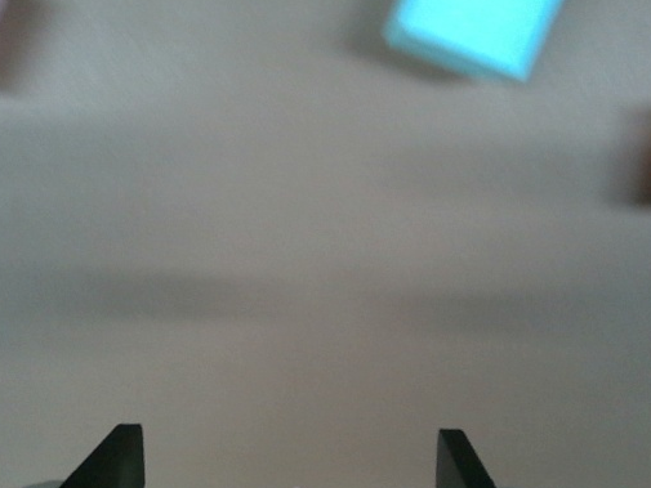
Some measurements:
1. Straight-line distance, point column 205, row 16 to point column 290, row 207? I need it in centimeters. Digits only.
11.7
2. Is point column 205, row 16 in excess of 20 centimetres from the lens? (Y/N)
Y
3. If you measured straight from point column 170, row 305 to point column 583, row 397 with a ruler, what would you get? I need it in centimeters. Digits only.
28.7
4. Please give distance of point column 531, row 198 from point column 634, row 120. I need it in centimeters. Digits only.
7.1
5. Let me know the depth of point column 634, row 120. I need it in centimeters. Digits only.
29.2
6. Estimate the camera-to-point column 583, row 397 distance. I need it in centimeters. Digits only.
33.9
